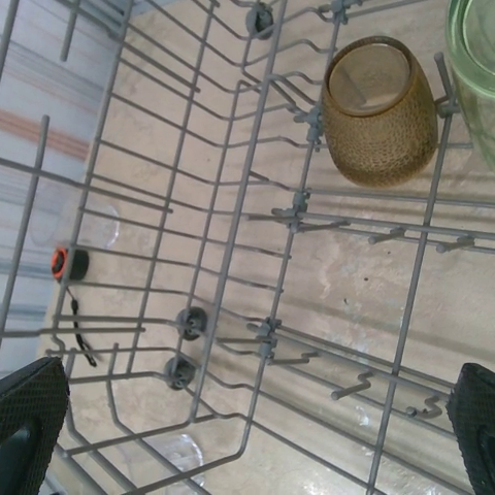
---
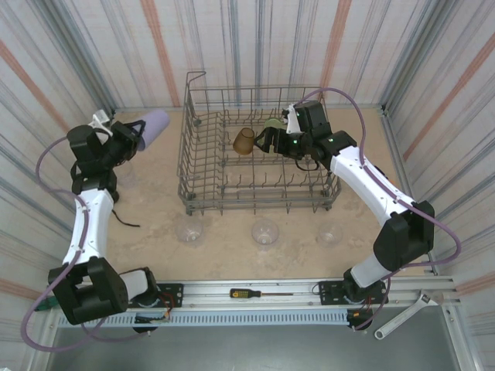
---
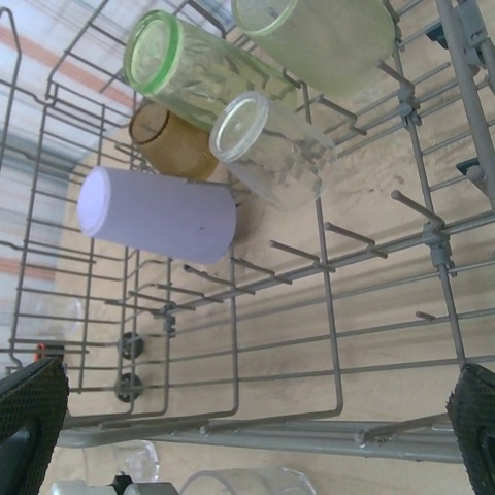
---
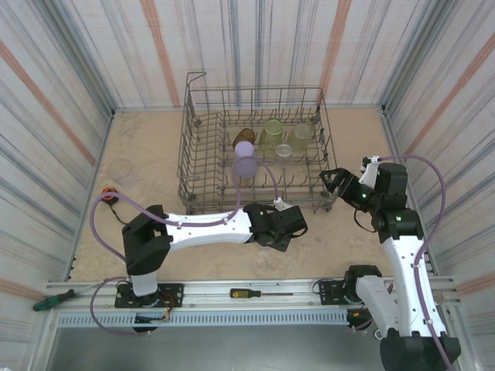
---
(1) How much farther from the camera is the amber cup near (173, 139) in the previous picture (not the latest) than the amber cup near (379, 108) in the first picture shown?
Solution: 177 millimetres
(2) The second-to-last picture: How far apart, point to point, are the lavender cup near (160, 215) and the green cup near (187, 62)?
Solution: 126 millimetres
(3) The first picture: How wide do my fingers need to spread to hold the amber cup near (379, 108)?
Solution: 64 millimetres
